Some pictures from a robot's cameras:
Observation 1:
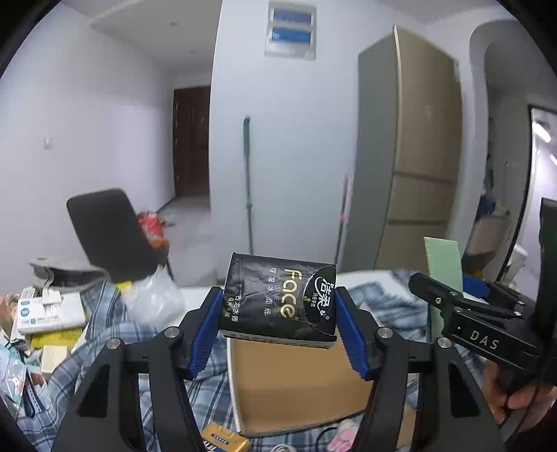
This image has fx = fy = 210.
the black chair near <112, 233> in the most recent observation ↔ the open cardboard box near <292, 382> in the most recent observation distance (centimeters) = 85.8
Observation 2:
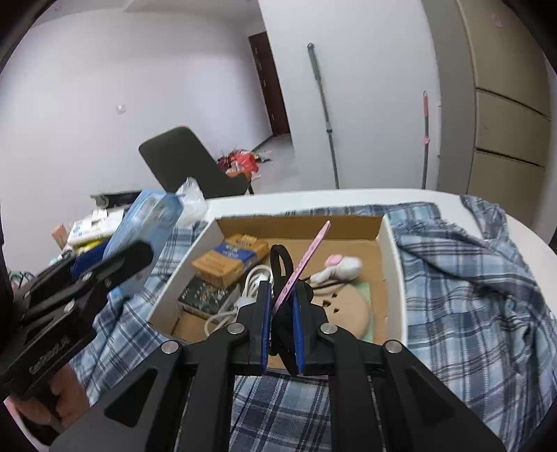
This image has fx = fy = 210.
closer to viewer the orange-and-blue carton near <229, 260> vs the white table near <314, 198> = orange-and-blue carton
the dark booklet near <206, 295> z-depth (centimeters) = 22.1
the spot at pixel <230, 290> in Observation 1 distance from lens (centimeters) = 11.1
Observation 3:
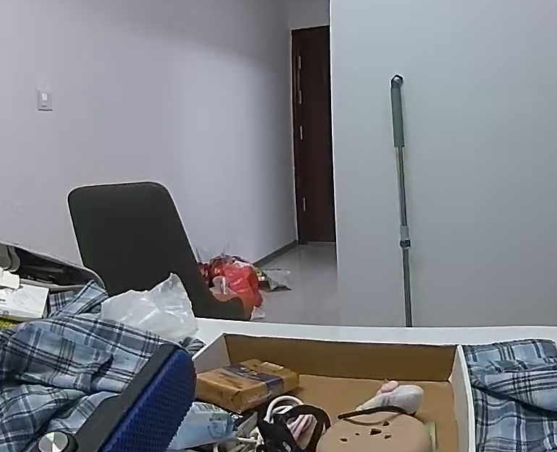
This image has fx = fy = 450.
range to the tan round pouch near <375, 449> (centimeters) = 26.8
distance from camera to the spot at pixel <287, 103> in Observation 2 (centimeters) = 113.5
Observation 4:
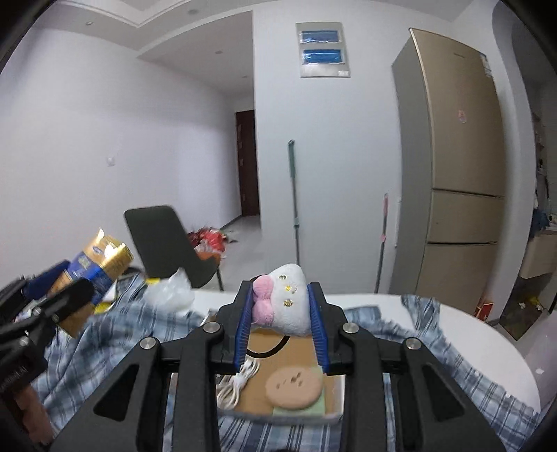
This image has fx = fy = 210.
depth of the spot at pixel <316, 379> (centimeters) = 25.0
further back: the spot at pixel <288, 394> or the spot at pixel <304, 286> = spot at pixel <288, 394>
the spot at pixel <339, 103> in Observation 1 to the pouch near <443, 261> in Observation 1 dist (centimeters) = 136.4
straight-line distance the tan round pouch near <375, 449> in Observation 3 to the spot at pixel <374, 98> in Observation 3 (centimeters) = 132.7
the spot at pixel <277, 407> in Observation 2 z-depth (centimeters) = 13.6
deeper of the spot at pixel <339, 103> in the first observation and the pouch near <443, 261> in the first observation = spot at pixel <339, 103> in the first observation
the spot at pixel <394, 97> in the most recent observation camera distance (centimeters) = 103.9
